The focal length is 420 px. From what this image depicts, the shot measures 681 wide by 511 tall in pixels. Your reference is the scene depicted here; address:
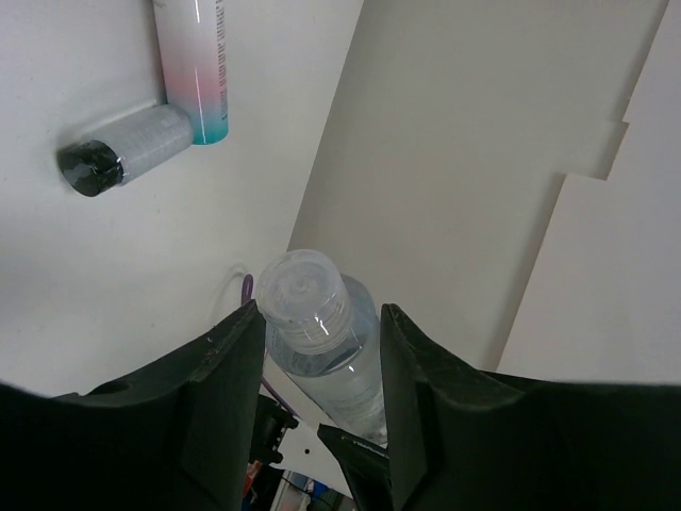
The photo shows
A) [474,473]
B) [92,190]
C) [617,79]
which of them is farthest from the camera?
[617,79]

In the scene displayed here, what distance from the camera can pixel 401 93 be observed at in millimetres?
745

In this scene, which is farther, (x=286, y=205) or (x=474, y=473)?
(x=286, y=205)

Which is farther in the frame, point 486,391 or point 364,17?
point 364,17

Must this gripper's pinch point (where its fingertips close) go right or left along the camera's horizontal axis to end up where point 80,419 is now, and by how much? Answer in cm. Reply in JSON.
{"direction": "left", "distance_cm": 2.3}

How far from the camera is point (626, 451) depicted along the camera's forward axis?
0.030 meters

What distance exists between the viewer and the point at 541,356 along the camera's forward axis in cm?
73.6

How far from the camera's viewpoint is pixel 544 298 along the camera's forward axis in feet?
2.357

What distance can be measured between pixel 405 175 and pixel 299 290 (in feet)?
2.212

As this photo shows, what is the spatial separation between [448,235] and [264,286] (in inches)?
26.71

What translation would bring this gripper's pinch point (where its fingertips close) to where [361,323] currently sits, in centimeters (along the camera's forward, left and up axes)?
(0.4, -1.5, -0.5)

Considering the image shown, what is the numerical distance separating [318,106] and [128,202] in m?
0.394

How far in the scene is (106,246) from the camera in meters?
0.315

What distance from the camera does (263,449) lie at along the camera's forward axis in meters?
0.524

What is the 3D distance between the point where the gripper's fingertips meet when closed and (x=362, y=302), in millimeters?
16

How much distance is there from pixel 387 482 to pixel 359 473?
0.048 feet

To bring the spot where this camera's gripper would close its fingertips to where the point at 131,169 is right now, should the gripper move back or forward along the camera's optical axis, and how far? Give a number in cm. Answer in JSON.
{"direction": "forward", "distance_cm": 11.4}

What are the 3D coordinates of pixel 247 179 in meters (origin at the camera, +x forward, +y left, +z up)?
(0.501, 0.107, 0.099)

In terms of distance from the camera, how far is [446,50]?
710 millimetres

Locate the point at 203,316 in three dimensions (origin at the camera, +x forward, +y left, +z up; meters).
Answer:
(0.529, 0.169, -0.070)

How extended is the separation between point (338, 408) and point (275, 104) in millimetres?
415

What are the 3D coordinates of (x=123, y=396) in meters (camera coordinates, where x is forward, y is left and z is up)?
(0.065, 0.033, -0.021)

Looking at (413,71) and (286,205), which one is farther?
(413,71)

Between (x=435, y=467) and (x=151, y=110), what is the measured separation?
30.2 centimetres

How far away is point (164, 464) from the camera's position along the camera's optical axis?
0.064 metres

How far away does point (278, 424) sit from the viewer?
0.543 m

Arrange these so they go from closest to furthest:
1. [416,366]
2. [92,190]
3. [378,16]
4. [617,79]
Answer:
[416,366], [92,190], [617,79], [378,16]
